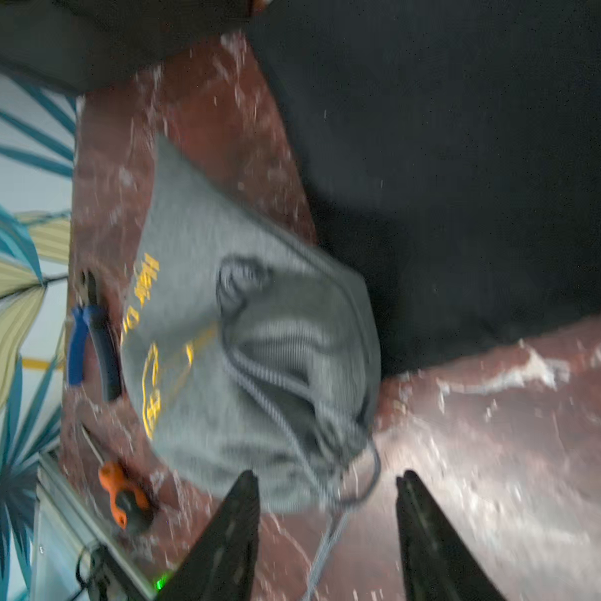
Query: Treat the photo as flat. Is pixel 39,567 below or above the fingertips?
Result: below
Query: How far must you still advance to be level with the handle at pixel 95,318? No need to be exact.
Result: approximately 28 cm
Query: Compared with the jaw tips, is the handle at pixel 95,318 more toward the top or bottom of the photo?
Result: top
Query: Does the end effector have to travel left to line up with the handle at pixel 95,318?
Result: yep
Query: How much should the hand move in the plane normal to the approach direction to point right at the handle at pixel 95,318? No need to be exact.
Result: left by 28 cm, down by 11 cm
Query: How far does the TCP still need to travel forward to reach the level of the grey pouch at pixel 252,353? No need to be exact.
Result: approximately 6 cm
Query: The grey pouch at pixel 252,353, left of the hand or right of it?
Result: left
